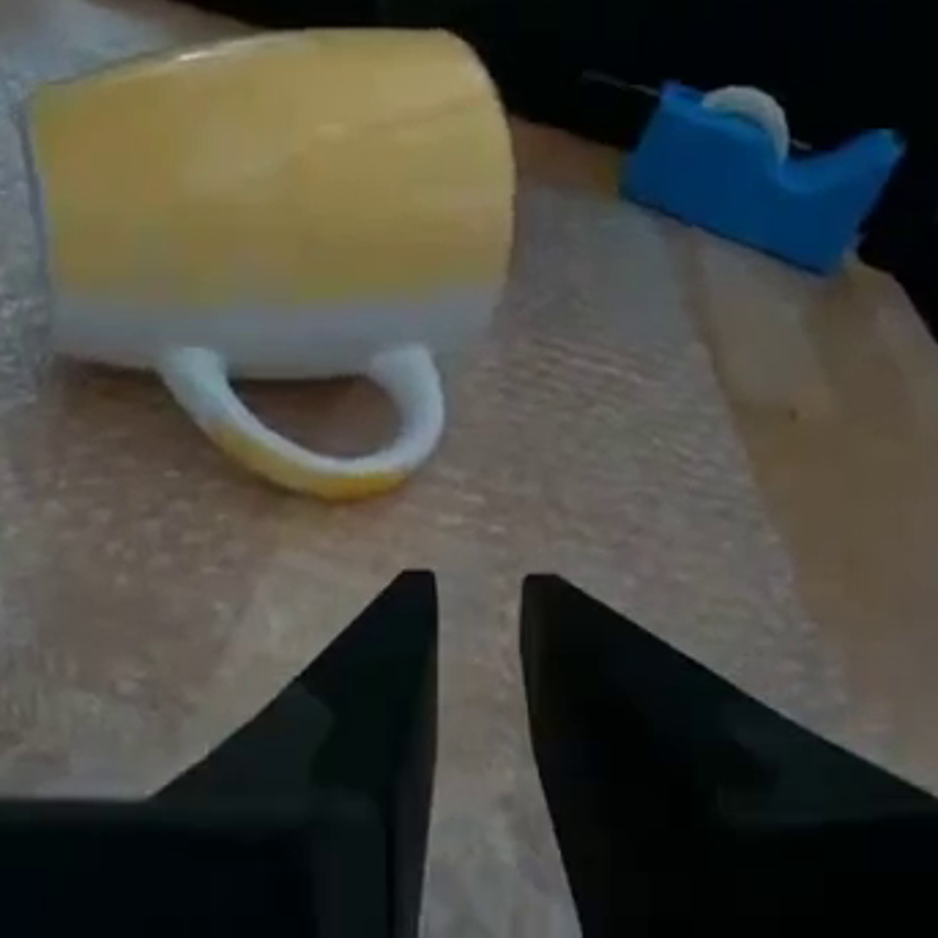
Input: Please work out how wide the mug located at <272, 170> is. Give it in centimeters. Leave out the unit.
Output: 10.6
